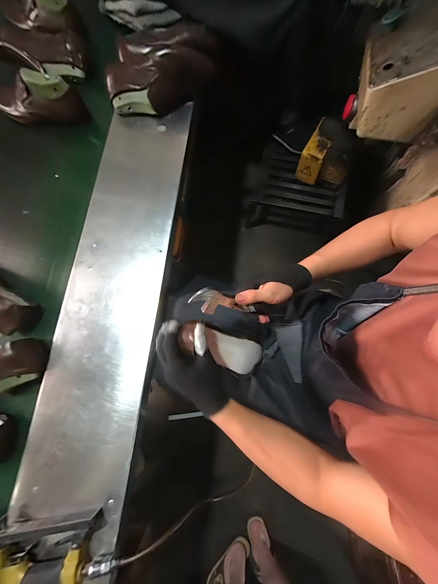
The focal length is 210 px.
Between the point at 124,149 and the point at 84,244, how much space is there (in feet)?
0.98

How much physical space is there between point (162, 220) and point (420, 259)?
1.659 feet

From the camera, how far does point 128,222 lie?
558mm

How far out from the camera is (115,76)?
580 millimetres

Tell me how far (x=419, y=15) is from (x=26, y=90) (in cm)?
102.7

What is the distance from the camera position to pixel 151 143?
1.993ft

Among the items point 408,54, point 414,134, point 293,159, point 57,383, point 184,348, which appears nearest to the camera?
point 184,348

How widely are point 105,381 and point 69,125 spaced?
0.78 m

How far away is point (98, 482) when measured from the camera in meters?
0.40

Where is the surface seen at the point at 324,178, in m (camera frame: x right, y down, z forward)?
(0.506, -0.543, 1.026)

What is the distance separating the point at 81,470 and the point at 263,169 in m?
1.46

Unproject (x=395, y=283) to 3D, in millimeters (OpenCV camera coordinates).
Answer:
(233, -10, 273)

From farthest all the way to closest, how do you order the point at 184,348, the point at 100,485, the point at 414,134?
the point at 414,134 > the point at 100,485 > the point at 184,348

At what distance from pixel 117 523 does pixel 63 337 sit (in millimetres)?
389

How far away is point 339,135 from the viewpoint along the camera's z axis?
1.03 meters

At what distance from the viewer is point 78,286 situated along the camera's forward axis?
50.4cm

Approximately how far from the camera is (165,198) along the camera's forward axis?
55.6 cm

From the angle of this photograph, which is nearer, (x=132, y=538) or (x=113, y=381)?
(x=113, y=381)

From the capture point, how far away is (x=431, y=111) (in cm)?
57.2

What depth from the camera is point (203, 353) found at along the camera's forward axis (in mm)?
337

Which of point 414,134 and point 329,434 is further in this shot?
point 414,134

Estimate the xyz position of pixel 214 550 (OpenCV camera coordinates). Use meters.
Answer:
(-0.020, 1.285, 0.981)

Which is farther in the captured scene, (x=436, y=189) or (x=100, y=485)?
(x=436, y=189)
